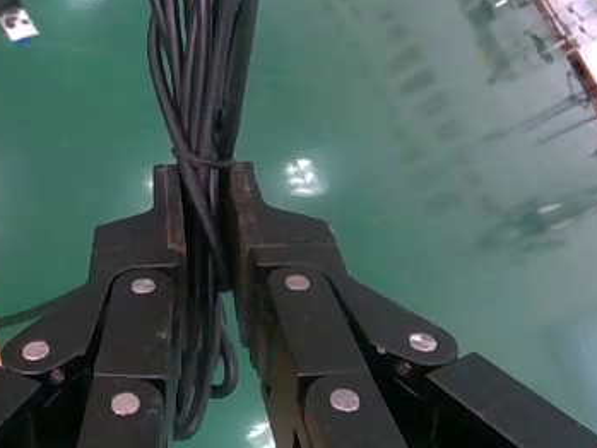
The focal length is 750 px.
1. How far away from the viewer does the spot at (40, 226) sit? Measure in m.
~0.748 m
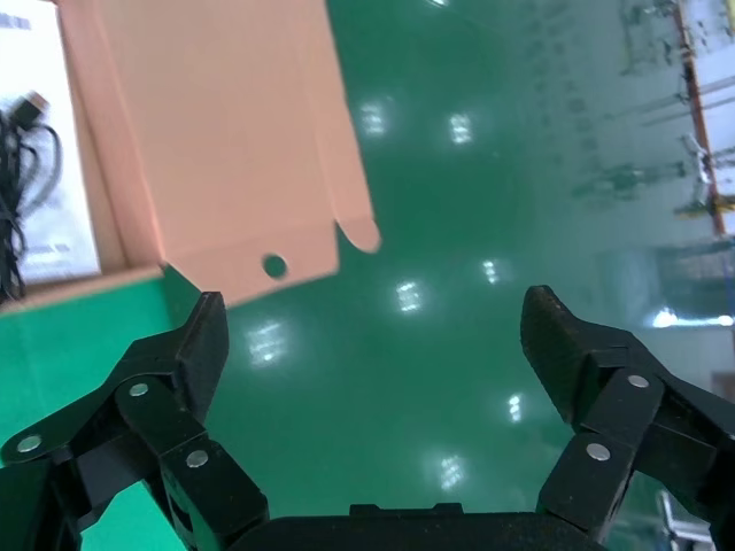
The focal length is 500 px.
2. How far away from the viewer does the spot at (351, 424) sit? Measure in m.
~0.553 m
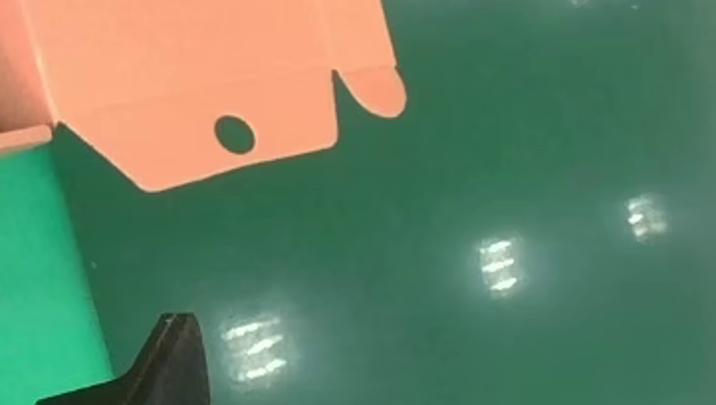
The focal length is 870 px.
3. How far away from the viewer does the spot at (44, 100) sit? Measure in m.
~0.427 m
